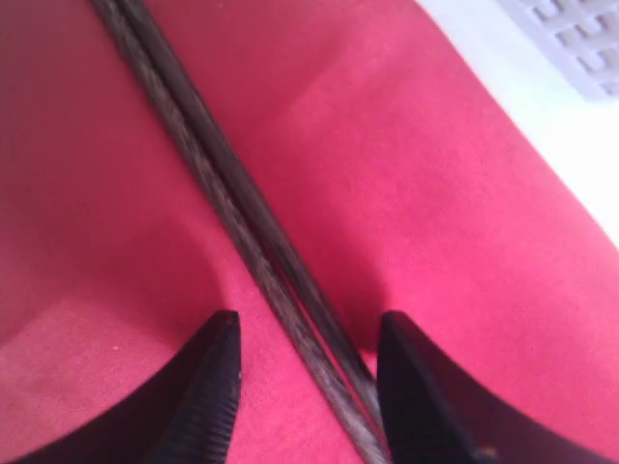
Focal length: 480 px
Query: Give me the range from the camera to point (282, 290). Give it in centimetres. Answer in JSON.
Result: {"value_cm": 12.7}
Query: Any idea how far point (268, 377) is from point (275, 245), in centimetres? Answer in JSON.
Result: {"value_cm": 3.5}
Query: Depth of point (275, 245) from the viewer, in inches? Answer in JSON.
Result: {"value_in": 5.0}
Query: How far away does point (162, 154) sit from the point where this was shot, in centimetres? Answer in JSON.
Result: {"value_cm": 12.4}
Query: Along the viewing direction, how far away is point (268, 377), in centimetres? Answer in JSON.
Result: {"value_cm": 12.8}
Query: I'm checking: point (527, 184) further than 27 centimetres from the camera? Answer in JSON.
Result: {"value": false}
